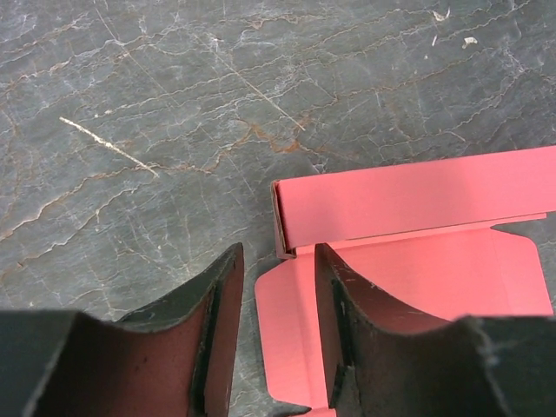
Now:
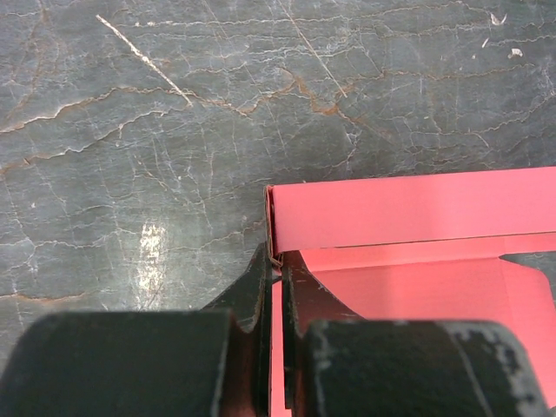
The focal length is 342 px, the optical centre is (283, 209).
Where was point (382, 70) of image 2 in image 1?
[335, 95]
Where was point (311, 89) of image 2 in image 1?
[268, 132]
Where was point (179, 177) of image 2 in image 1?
[159, 247]
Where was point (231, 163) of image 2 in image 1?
[205, 222]
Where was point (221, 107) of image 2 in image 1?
[186, 170]
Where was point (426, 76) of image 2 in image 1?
[382, 88]
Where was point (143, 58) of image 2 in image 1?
[107, 144]
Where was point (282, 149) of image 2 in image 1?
[252, 196]
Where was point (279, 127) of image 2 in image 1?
[244, 176]
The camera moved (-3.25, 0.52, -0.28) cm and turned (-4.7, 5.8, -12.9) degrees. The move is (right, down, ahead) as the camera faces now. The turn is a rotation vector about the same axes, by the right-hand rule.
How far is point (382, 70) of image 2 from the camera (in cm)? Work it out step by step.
Match in image 1: (335, 95)
Lens distortion: small
With the camera's turn undone = (335, 95) rotated by (4.7, -5.8, 12.9) degrees = (329, 76)
Disparity in x = 329 − 382 = -53 px
Pixels from centre = 329 − 283 = 46 px
Depth = (focal length × move right − pixels from centre × move ahead) ÷ disparity = (342 × (-3.25) − 46 × (-0.28)) ÷ (-53) = (-1111.5 − (-12.88)) ÷ (-53) = -1098.62 ÷ (-53) = 20.7 cm
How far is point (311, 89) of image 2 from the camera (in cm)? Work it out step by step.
Match in image 1: (268, 132)
Lens distortion: small
With the camera's turn undone = (268, 132) rotated by (4.7, -5.8, 12.9) degrees = (254, 96)
Disparity in x = 254 − 311 = -57 px
Pixels from centre = 254 − 283 = -29 px
Depth = (focal length × move right − pixels from centre × move ahead) ÷ disparity = (342 × (-3.25) − (-29) × (-0.28)) ÷ (-57) = (-1111.5 − 8.12) ÷ (-57) = -1119.62 ÷ (-57) = 19.6 cm
